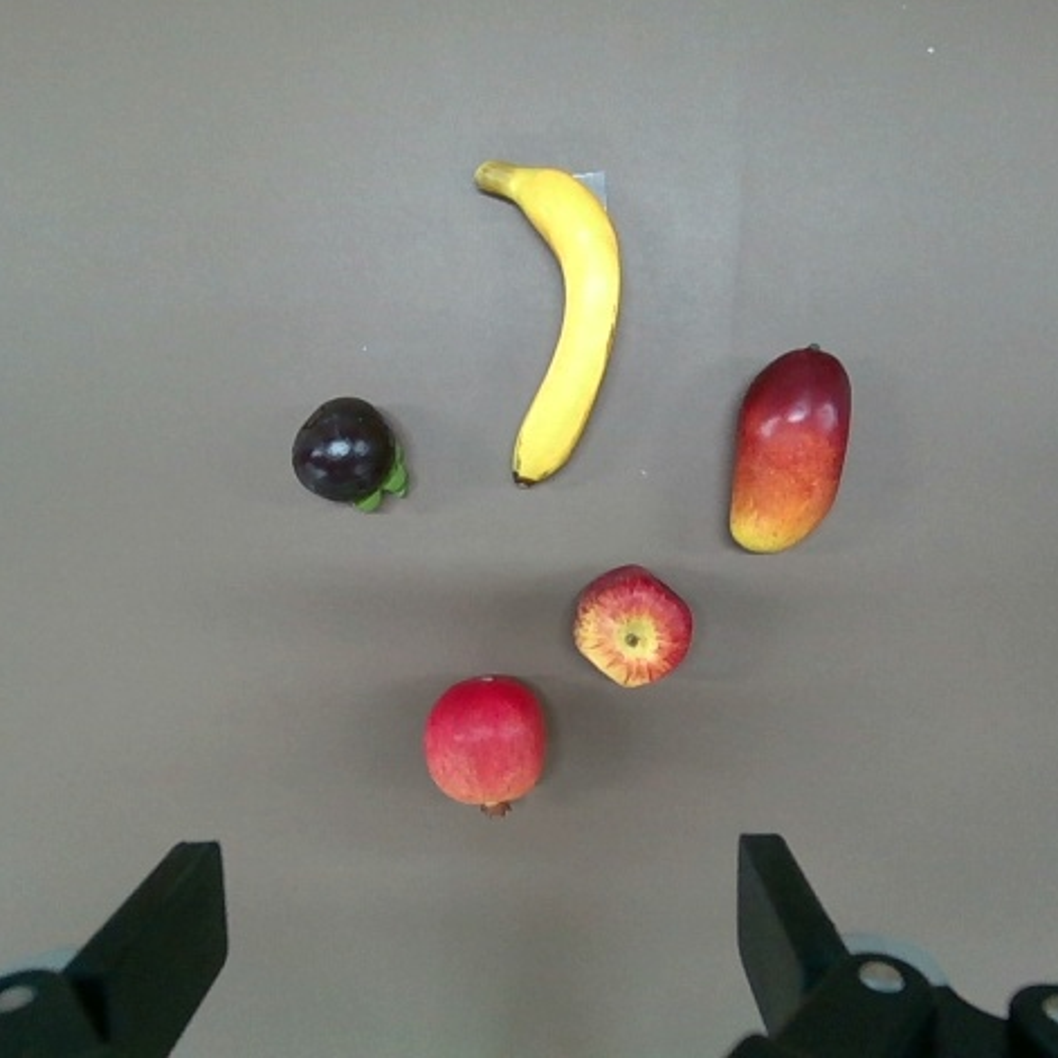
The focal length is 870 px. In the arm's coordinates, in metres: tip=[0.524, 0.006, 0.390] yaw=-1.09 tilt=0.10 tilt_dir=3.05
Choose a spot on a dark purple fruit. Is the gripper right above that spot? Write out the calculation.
Dark purple fruit: at (347, 457)
Going straight down, the gripper lands at: (559, 518)
Error right in the image ≈ -0.120 m
Error up in the image ≈ 0.047 m
Image right, in the arm's axes = (cos(yaw), sin(yaw)) = (cos(-1.09), sin(-1.09)) = (0.462, -0.887)
Image up, in the arm's axes = (-sin(yaw), cos(yaw)) = (0.887, 0.462)
Move = error right × image right + error up × image up = -0.120 × (0.462, -0.887) + 0.047 × (0.887, 0.462) = (-0.014, 0.128) m
Goal = tip + move = (0.524, 0.006) + (-0.014, 0.128) = (0.510, 0.134) m
Distance to move = √((-0.014)² + 0.128²) = 0.129 m
Lined up (within 0.02 m)? 0.129 ≥ 0.02, so no
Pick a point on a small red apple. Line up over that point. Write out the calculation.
Small red apple: at (632, 621)
Going straight down, the gripper lands at: (559, 518)
Error right in the image ≈ 0.043 m
Error up in the image ≈ -0.050 m
Image right, in the arm's axes = (cos(yaw), sin(yaw)) = (cos(-1.09), sin(-1.09)) = (0.462, -0.887)
Image up, in the arm's axes = (-sin(yaw), cos(yaw)) = (0.887, 0.462)
Move = error right × image right + error up × image up = 0.043 × (0.462, -0.887) + (-0.050) × (0.887, 0.462) = (-0.024, -0.061) m
Goal = tip + move = (0.524, 0.006) + (-0.024, -0.061) = (0.500, -0.055) m
Distance to move = √((-0.024)² + (-0.061)²) = 0.066 m
Lined up before the move (within 0.02 m)? 0.066 ≥ 0.02, so no
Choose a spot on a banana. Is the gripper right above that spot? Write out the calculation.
Banana: at (562, 210)
Going straight down, the gripper lands at: (559, 518)
Error right in the image ≈ 0.006 m
Error up in the image ≈ 0.183 m
Image right, in the arm's axes = (cos(yaw), sin(yaw)) = (cos(-1.09), sin(-1.09)) = (0.462, -0.887)
Image up, in the arm's axes = (-sin(yaw), cos(yaw)) = (0.887, 0.462)
Move = error right × image right + error up × image up = 0.006 × (0.462, -0.887) + 0.183 × (0.887, 0.462) = (0.165, 0.079) m
Goal = tip + move = (0.524, 0.006) + (0.165, 0.079) = (0.689, 0.085) m
Distance to move = √(0.165² + 0.079²) = 0.183 m
Lined up (within 0.02 m)? 0.183 ≥ 0.02, so no
